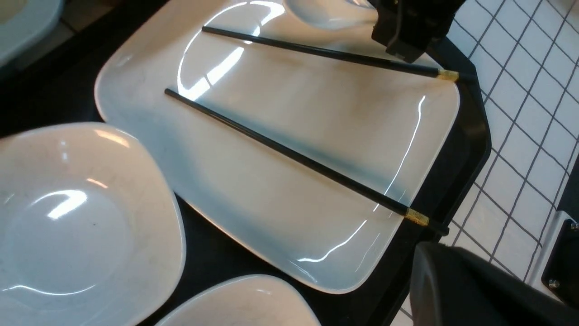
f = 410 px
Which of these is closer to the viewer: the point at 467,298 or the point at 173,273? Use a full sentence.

Of the point at 467,298 and the point at 173,273, the camera is closer to the point at 467,298.

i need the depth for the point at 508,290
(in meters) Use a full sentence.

The point at 508,290 appears at a camera distance of 0.091 metres.

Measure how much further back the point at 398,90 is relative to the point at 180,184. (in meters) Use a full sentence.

From the viewpoint, the point at 398,90 is farther than the point at 180,184 by approximately 0.090 metres.

